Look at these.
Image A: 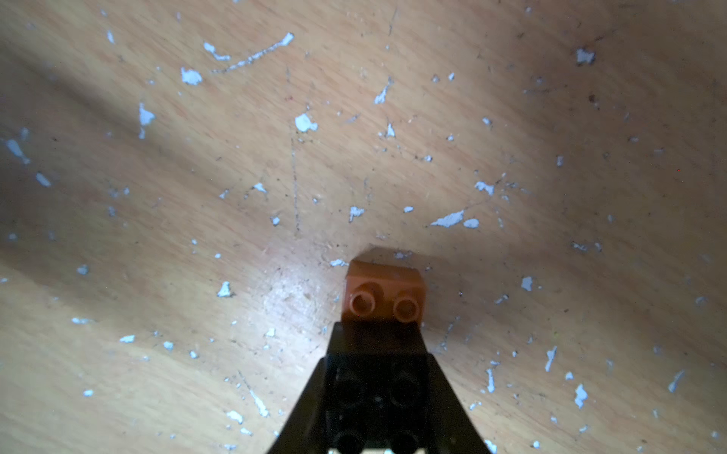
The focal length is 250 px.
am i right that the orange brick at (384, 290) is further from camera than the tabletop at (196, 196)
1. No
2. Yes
1
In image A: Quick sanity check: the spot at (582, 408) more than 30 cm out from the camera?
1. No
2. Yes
1
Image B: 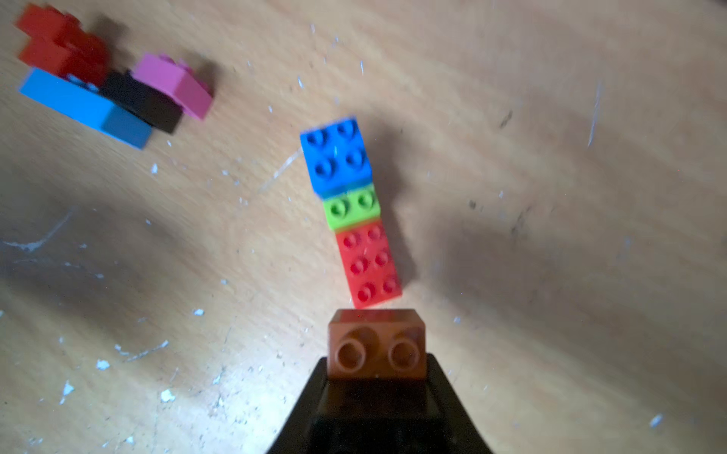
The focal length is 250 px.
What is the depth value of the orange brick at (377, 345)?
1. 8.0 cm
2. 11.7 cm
1
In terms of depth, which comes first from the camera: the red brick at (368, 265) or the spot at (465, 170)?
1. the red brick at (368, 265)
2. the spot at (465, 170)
1
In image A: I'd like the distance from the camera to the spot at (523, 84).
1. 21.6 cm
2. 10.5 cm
2
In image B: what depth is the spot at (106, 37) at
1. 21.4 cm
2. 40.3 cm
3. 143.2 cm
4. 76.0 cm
1
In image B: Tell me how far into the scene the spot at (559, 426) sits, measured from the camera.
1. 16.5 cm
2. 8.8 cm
1
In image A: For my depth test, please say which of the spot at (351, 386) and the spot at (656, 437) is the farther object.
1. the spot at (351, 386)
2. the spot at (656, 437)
2
